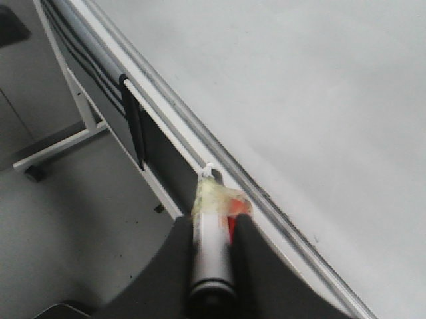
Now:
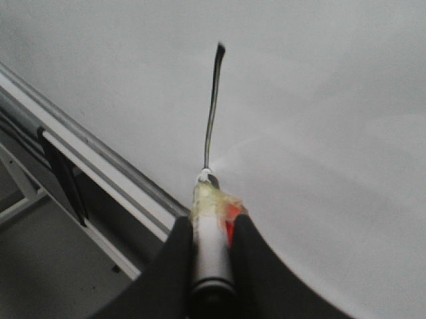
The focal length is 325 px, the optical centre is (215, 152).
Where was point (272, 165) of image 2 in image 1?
[393, 187]
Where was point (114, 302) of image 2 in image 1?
on the gripper
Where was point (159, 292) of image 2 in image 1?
on the gripper
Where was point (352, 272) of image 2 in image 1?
out of view
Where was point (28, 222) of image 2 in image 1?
[86, 151]
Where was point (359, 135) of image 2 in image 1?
out of view
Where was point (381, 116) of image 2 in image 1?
out of view
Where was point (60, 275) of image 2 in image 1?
[109, 205]
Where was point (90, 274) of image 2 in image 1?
[135, 210]
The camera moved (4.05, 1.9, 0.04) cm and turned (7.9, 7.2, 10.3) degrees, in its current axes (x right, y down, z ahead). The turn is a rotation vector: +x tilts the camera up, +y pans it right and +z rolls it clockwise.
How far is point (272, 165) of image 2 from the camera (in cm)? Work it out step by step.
In image 1: (393, 187)
Lens distortion: small
Corrected for the turn = (393, 187) rotated by (-7.9, -7.2, -10.3) degrees = (353, 202)
Disparity in x = 353 − 272 = 81 px
Pixels from centre = 353 − 215 = 138 px
Depth = (focal length × move right − pixels from centre × move ahead) / disparity = (325 × 4.05 − 138 × 0.04) / 81 = (1316.25 − 5.52) / 81 = 1310.73 / 81 = 16.2 cm
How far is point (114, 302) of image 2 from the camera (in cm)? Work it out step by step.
In image 1: it moves with the camera, so can't triangulate
Estimated depth ≈ 6.6 cm
